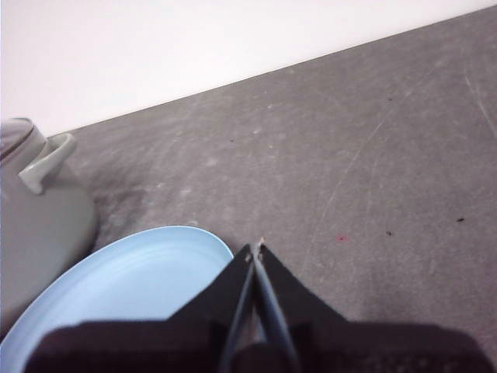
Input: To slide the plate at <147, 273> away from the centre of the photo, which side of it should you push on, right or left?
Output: right
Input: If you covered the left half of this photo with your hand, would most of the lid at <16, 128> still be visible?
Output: no
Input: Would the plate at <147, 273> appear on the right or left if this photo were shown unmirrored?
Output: left
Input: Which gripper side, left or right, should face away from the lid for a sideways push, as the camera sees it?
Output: right
